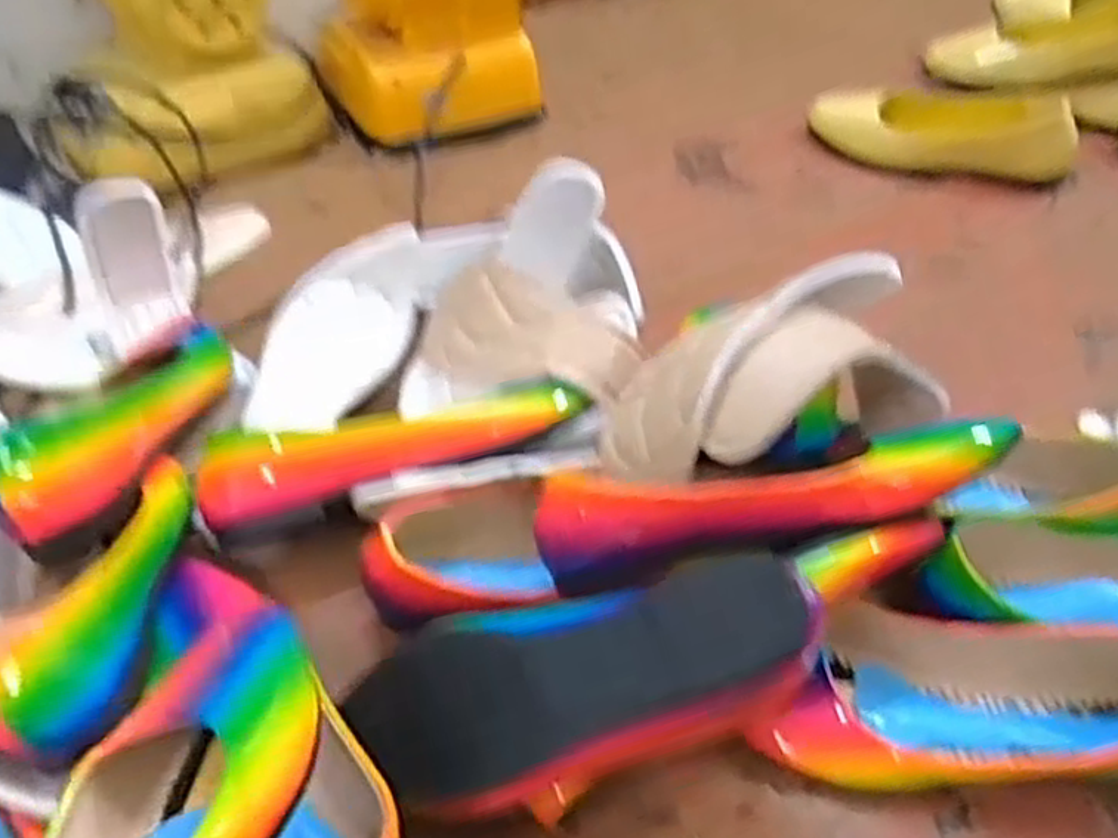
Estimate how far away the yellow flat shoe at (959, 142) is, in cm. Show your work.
Edges: (807, 129), (1080, 142)
Real size across the view: about 25.2 cm
Size in the image = sqrt((1080 - 807)^2 + (142 - 129)^2) = 273 px
Focal length: about 1020 px
Depth = focal length * real size / size in the image = 1020 * 25.2 / 273 = 94.2 cm
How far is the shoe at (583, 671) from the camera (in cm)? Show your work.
Edges: (351, 728), (824, 614)
Real size across the view: about 22.1 cm
Size in the image = sqrt((824 - 351)^2 + (728 - 614)^2) = 487 px
Depth = focal length * real size / size in the image = 1020 * 22.1 / 487 = 46.3 cm
